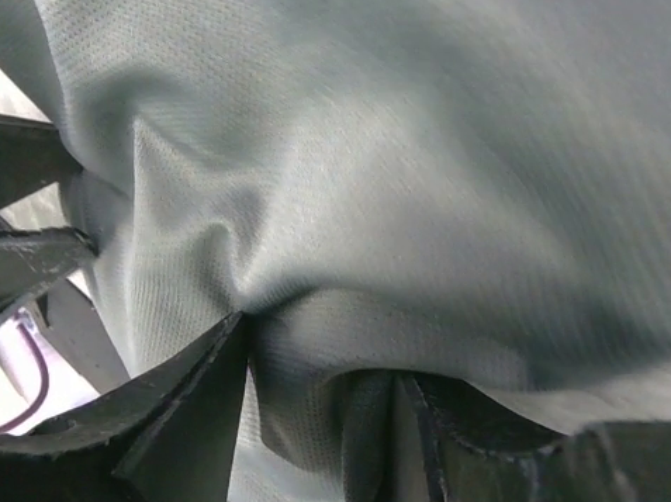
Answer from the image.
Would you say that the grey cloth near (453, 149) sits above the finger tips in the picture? Yes.
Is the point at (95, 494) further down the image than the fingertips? Yes.
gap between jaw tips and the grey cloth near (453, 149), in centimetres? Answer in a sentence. The Euclidean distance from the gripper fingertips to the grey cloth is 7.4 centimetres.
